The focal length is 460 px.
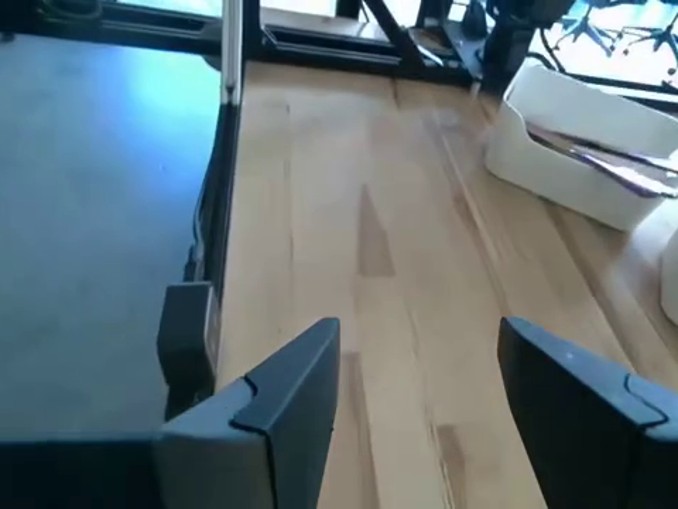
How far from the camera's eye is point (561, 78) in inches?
20.21

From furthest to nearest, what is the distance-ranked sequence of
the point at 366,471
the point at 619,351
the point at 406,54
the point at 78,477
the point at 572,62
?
the point at 572,62, the point at 406,54, the point at 619,351, the point at 366,471, the point at 78,477

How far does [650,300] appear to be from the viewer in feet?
1.294

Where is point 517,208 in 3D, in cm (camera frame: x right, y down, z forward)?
(18.7, -4.8, 46.2)

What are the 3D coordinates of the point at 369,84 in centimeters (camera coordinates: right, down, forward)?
(4.1, -22.3, 59.9)

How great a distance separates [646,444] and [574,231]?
448 mm

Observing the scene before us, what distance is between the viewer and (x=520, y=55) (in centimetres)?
61.6

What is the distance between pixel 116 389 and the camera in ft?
3.619

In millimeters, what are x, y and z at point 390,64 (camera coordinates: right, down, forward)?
(71, -257, 615)

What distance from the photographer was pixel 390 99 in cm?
57.8

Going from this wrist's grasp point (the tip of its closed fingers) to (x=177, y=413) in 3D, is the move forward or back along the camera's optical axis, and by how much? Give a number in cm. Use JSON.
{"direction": "forward", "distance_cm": 16.8}

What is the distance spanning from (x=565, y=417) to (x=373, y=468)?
22.1 cm

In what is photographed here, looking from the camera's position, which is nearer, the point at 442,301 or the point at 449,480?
the point at 449,480

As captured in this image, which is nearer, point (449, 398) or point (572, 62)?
point (449, 398)

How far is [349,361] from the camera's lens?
0.317 m

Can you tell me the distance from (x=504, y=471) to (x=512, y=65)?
550 millimetres

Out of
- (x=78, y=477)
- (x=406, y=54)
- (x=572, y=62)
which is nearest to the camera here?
(x=78, y=477)

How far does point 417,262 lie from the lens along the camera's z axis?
15.35 inches

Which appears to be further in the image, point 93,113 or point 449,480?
point 93,113

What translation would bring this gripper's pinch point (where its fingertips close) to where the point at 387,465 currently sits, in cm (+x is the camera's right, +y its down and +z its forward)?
(0.8, 10.7, 16.4)

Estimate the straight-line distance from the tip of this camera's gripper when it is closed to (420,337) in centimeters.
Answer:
23.7

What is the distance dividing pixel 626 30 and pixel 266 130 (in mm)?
4039

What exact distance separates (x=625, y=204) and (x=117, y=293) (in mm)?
1233

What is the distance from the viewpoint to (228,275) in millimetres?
355

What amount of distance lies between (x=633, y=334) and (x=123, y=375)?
43.10 inches

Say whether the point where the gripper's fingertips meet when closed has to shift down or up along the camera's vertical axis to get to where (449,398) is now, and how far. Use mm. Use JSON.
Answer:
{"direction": "down", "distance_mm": 79}

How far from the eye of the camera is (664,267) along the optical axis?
1.330 ft
